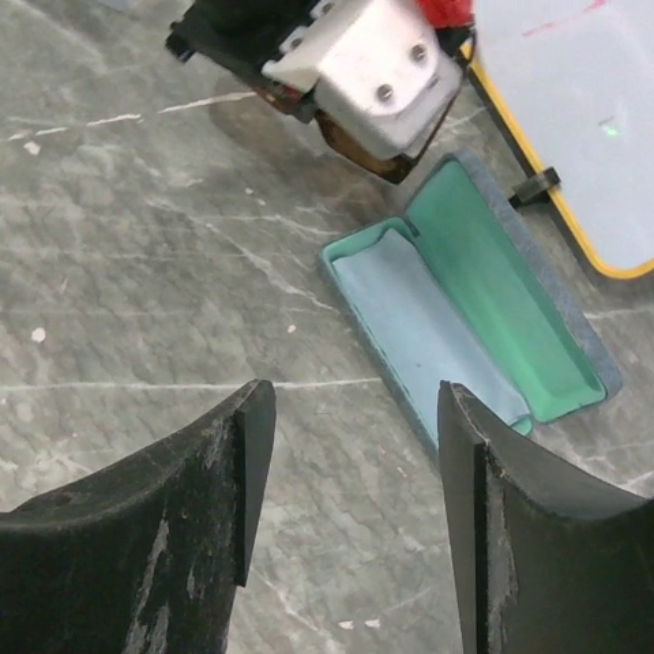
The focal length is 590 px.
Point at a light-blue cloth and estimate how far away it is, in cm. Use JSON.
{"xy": [429, 346], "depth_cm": 36.5}
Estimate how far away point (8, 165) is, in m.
0.324
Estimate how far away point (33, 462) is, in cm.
27.8
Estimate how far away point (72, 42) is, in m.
0.364
